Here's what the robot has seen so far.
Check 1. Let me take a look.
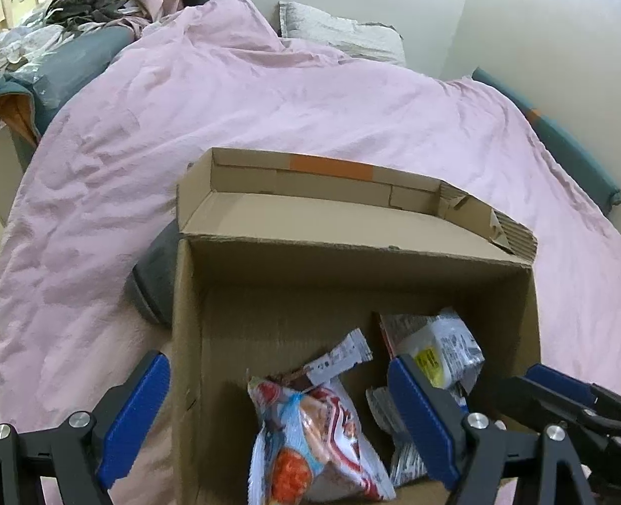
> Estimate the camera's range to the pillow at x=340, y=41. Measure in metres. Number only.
1.136
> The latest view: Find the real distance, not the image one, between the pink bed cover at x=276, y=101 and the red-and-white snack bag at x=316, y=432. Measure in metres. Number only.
0.659
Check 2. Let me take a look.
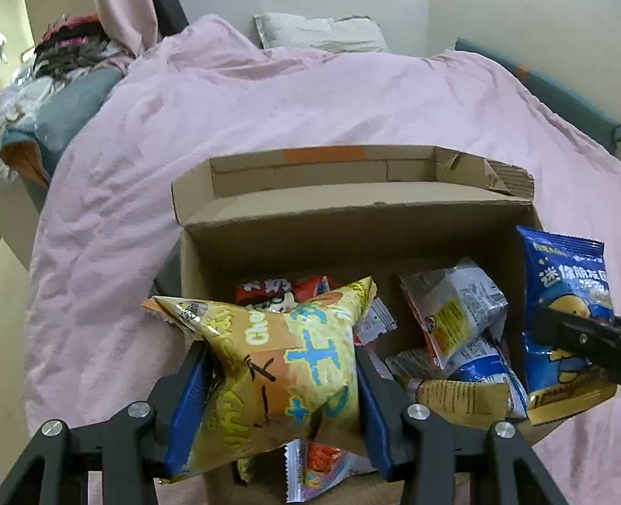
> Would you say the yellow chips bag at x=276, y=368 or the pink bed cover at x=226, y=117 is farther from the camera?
pink bed cover
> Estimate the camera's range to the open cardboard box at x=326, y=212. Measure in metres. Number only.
0.191
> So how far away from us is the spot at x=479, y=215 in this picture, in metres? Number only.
0.225
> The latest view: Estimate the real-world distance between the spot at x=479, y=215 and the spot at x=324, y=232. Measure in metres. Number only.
0.130
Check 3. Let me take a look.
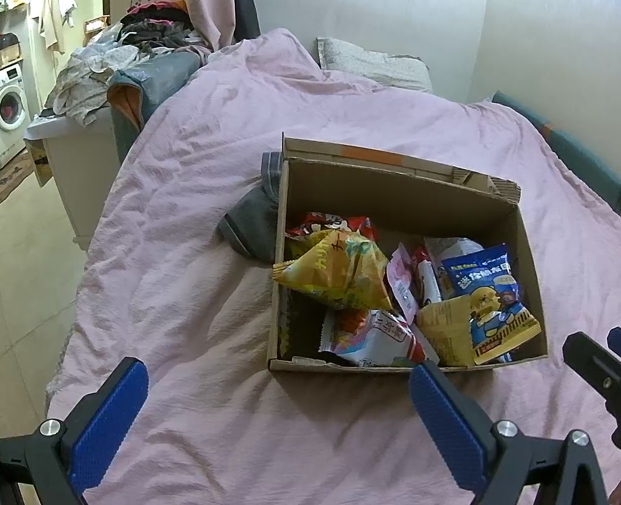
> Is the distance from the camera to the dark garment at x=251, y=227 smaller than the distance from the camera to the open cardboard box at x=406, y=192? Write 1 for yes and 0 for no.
0
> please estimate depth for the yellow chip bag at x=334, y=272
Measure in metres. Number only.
0.222
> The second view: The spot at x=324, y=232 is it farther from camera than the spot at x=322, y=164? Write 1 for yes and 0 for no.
0
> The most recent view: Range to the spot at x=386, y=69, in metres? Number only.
1.376
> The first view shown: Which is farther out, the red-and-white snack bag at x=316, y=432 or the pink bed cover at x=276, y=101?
pink bed cover
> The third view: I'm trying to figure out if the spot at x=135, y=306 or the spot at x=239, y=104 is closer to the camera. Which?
spot at x=135, y=306
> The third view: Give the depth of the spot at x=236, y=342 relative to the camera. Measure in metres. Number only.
0.294
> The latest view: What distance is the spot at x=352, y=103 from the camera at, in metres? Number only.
0.920
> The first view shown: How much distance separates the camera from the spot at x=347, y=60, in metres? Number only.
0.879
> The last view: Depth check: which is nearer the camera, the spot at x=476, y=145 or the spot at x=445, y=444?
spot at x=445, y=444
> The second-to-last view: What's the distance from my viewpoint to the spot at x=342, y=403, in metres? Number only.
0.090
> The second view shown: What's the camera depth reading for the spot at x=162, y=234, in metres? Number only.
0.357
